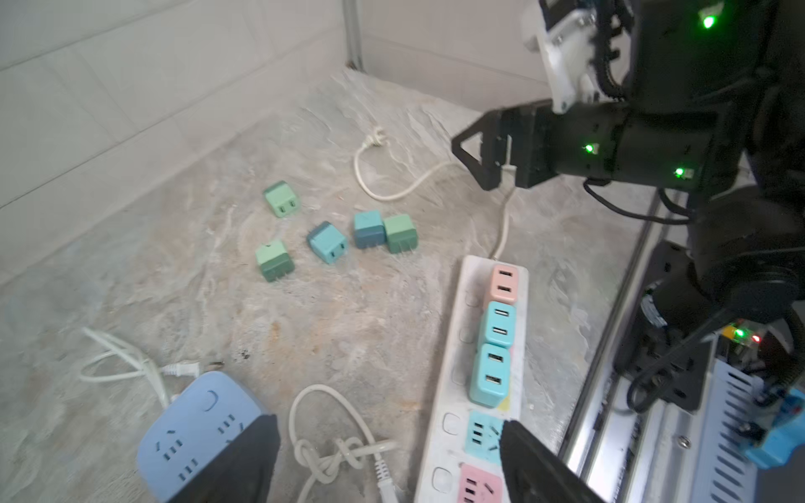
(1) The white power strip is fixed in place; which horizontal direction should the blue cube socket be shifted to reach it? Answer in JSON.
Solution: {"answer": "right"}
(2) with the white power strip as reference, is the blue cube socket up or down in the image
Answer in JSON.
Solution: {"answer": "down"}
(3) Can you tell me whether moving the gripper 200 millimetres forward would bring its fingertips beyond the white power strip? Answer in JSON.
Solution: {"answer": true}
